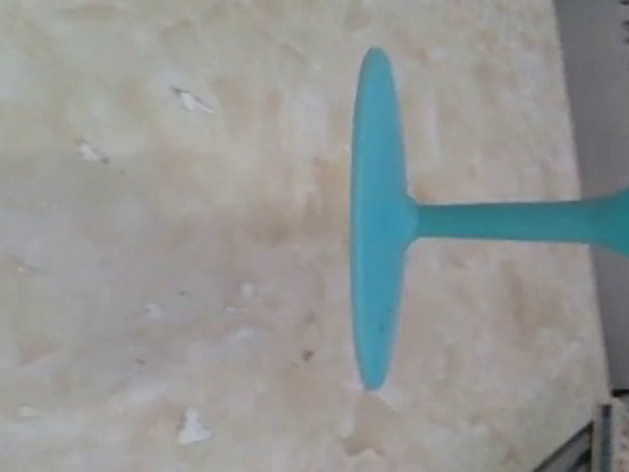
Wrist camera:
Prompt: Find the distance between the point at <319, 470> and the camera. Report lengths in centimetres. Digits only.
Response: 33.0

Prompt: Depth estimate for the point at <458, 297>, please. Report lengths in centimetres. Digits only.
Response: 45.0

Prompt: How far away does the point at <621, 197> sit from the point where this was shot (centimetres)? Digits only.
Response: 16.6

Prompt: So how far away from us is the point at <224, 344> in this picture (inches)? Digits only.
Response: 11.7

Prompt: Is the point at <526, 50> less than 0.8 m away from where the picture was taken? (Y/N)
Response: Y

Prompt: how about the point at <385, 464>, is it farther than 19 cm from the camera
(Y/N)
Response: Y

